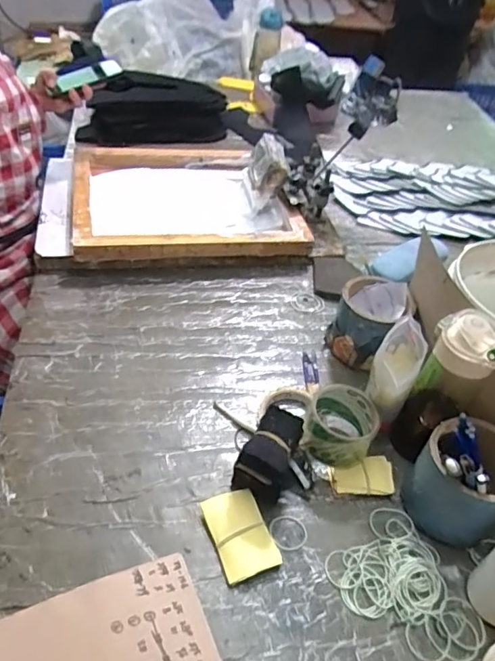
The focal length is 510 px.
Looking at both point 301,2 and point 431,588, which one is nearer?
point 431,588

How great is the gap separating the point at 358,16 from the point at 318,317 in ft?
6.83

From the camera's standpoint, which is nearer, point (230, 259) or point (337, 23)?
point (230, 259)

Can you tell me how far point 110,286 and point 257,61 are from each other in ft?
3.49

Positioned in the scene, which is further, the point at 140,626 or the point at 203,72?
the point at 203,72

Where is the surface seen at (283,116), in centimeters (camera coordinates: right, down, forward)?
(9.6, -56.8, 135.7)

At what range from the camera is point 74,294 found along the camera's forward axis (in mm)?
823

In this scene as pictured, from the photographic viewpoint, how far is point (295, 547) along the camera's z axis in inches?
22.31

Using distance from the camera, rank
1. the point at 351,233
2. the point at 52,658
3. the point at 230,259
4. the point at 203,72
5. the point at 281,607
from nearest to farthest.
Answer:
1. the point at 52,658
2. the point at 281,607
3. the point at 230,259
4. the point at 351,233
5. the point at 203,72

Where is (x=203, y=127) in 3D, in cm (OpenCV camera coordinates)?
(-10.5, -48.7, 122.5)

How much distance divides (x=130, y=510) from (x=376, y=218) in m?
0.79

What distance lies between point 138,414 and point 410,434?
1.167ft

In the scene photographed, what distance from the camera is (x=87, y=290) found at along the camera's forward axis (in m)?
0.84

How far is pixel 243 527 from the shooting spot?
0.56 meters

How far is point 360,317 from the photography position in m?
0.72

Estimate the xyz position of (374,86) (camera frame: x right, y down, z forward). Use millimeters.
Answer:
(228, -437, 913)

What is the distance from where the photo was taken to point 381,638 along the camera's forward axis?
50.9 centimetres

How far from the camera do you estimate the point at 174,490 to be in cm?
60.1

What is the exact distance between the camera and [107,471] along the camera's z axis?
2.008 ft

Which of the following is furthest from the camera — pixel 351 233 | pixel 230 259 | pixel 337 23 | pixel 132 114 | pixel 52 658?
pixel 337 23

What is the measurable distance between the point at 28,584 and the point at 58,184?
747 mm

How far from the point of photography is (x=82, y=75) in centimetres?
94.8

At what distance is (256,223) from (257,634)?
2.319 feet
